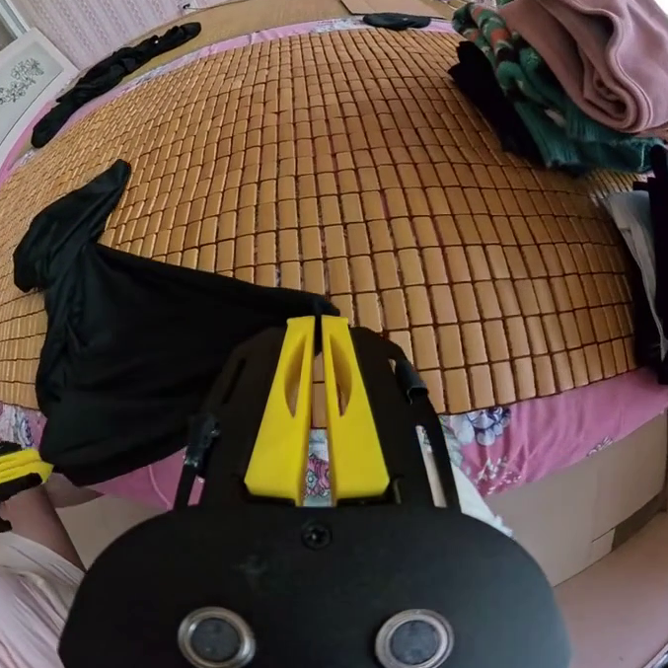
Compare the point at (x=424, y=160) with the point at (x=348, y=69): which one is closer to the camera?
the point at (x=424, y=160)

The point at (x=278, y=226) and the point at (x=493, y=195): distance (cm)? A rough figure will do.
about 25 centimeters

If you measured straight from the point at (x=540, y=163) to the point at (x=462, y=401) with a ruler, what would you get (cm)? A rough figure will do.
about 34 centimeters

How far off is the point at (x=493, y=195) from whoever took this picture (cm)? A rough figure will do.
about 27 centimeters

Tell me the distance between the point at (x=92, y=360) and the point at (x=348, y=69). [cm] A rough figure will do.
about 61 centimeters

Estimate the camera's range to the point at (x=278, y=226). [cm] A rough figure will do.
about 28 centimeters

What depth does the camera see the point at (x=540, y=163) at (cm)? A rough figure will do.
about 28 centimeters

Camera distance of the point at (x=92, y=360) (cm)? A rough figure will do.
about 26 centimeters

